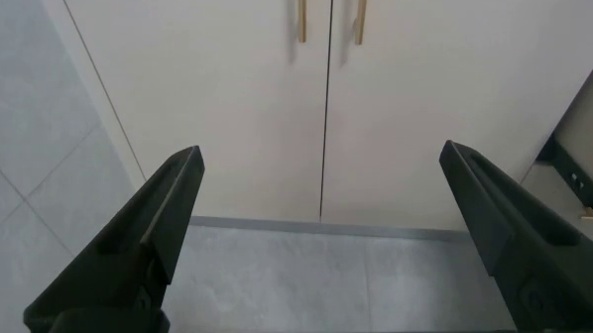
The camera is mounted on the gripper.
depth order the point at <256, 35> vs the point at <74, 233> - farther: The point at <74, 233>.
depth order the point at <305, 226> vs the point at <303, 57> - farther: The point at <305, 226>.
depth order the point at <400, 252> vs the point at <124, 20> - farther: The point at <400, 252>.
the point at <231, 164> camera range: 0.670 m.
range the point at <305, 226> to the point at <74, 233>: 0.529 m.
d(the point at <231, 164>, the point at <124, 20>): 0.312 m.
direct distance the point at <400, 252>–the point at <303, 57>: 0.599 m.
